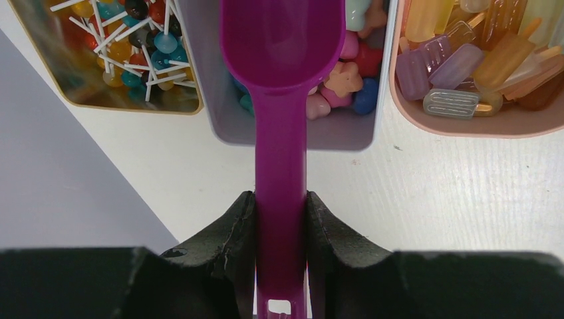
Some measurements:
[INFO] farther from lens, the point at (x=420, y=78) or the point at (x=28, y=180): the point at (x=28, y=180)
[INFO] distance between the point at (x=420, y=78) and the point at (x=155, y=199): 0.306 m
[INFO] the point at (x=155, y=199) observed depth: 0.342 m
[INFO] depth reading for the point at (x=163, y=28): 0.196 m
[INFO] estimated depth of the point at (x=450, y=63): 0.157 m
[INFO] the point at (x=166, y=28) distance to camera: 0.187 m
